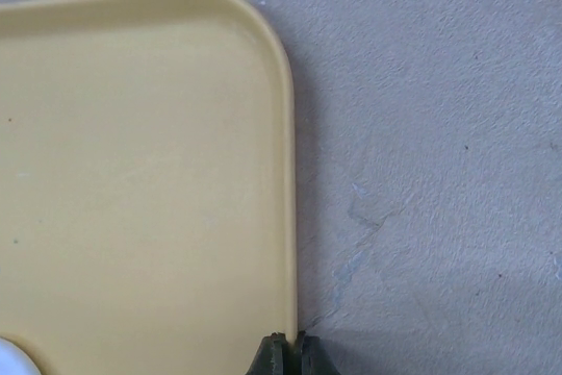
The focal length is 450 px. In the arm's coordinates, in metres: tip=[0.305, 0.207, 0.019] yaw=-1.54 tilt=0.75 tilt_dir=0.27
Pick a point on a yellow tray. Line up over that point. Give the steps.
Yellow tray: at (73, 195)
Spot straight below the gripper: (298, 332)
Error right in the picture ~ -0.083 m
Error up in the picture ~ 0.048 m
Picture right, in the arm's axes = (cos(yaw), sin(yaw)) = (cos(-1.54), sin(-1.54)) = (0.031, -1.000)
Picture up, in the arm's axes = (-sin(yaw), cos(yaw)) = (1.000, 0.031)
Move = error right * picture right + error up * picture up = -0.083 * (0.031, -1.000) + 0.048 * (1.000, 0.031) = (0.045, 0.084) m
New position = tip + move = (0.305, 0.207) + (0.045, 0.084) = (0.350, 0.291) m
Length of the move = sqrt(0.045**2 + 0.084**2) = 0.095 m
Lined up to begin with (within 0.02 m)? 0.095 >= 0.02, so no
